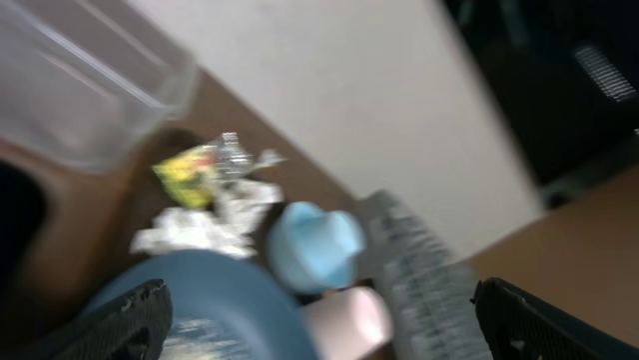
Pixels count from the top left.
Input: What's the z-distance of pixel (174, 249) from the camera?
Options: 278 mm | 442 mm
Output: 278 mm
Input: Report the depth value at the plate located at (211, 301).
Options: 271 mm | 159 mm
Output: 271 mm
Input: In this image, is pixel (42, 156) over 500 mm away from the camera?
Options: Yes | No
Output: No
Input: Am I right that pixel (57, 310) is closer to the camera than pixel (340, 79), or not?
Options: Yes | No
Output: Yes
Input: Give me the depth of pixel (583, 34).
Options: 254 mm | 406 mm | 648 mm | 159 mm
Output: 648 mm
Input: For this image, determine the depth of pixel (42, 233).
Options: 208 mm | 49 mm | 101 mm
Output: 208 mm
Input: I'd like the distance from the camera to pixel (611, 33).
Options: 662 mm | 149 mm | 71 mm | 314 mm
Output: 662 mm
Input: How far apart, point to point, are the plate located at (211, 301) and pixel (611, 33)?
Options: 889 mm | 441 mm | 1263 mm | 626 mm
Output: 889 mm
